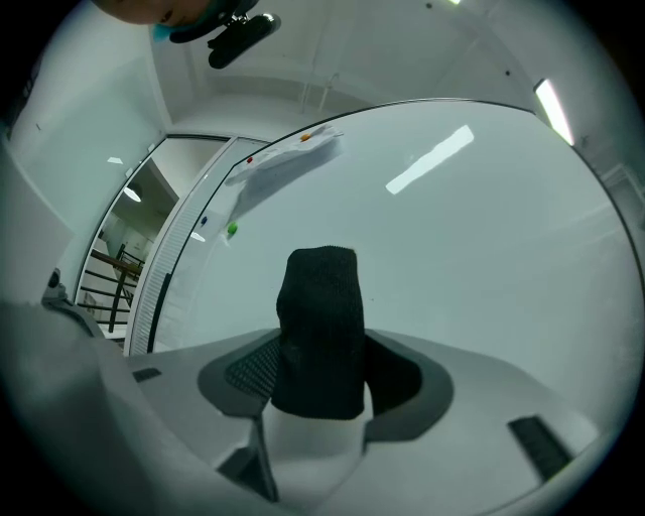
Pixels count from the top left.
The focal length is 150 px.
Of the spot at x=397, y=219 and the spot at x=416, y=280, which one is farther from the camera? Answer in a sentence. Depth comparison of the spot at x=416, y=280 and the spot at x=397, y=219: the farther is the spot at x=397, y=219.
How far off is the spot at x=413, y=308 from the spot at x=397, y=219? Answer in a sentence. Going straight from the spot at x=397, y=219 to the spot at x=413, y=308 covers 3.4 inches.
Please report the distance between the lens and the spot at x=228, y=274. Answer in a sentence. Seen from the camera, the spot at x=228, y=274 lies at a depth of 9.0 inches.
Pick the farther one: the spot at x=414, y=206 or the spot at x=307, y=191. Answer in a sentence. Of the spot at x=414, y=206 and the spot at x=307, y=191, the more distant from the viewpoint is the spot at x=307, y=191.
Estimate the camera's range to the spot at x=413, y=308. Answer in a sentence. From where the picture was taken, the spot at x=413, y=308 is about 4.1 inches away.
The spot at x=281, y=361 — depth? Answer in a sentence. The depth at the spot at x=281, y=361 is 3.3 inches.
